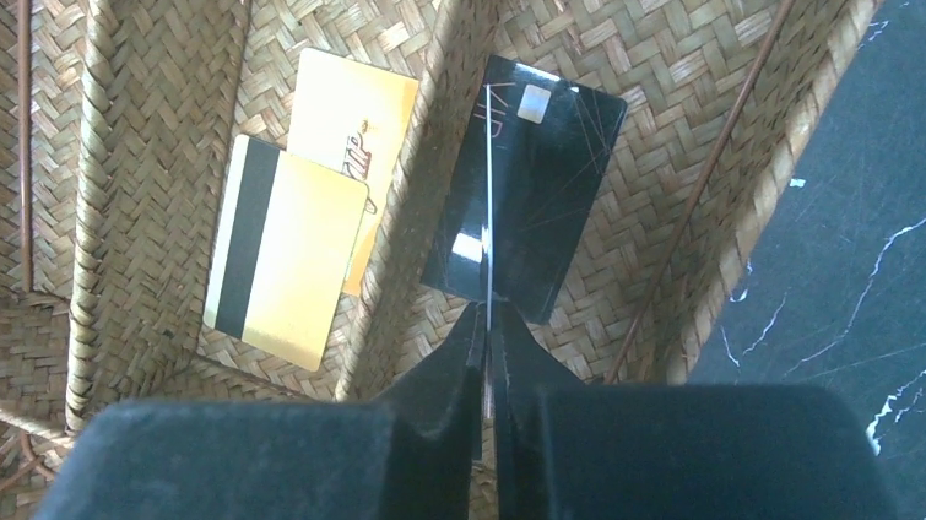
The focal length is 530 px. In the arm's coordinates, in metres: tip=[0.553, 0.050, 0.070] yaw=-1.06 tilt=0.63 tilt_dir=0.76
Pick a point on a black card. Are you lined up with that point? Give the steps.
Black card: pixel (558, 118)
Going straight down, the gripper lands at: (511, 263)
Offset right in the picture ≈ 0.015 m
Offset up in the picture ≈ 0.051 m
Picture right, in the arm's axes = (cos(yaw), sin(yaw)) = (cos(-1.06), sin(-1.06)) = (0.489, -0.872)
Picture up, in the arm's axes = (-sin(yaw), cos(yaw)) = (0.872, 0.489)
Move = offset right · picture right + offset up · picture up = 0.015 · (0.489, -0.872) + 0.051 · (0.872, 0.489) = (0.052, 0.012) m
New position = tip + move = (0.553, 0.050) + (0.052, 0.012) = (0.605, 0.062) m
Length of the move = √(0.052² + 0.012²) = 0.053 m
Lined up (within 0.02 m)? 0.053 ≥ 0.02, so no
